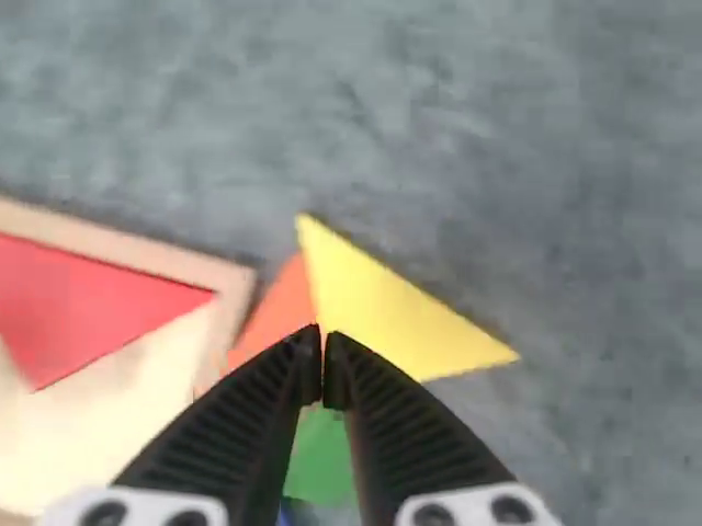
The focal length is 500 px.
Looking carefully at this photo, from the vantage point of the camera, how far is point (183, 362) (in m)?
0.179

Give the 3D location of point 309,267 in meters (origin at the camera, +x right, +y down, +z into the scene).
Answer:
(-0.012, 0.004, 0.171)

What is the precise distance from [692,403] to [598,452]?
0.042 metres

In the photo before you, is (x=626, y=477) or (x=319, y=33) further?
(x=626, y=477)

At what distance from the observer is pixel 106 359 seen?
17.6 centimetres

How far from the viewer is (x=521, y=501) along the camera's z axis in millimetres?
76

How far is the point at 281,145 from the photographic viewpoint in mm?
173

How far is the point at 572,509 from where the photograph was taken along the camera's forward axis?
0.199 meters

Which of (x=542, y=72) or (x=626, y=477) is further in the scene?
(x=626, y=477)

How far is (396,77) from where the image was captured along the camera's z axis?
17.2cm

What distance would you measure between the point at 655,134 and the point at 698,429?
118mm

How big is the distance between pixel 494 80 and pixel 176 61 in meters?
0.108

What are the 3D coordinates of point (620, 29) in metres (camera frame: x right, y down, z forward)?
(0.095, -0.078, 0.172)

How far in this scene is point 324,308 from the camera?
17.2 centimetres

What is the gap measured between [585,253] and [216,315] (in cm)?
13.6

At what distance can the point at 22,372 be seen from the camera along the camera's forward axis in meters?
0.170

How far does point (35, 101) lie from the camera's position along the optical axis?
0.167 meters

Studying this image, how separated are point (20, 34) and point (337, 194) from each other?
11.8 centimetres

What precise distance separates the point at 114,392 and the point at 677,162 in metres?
0.218

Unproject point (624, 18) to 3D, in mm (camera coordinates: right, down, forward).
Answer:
(96, -82, 171)
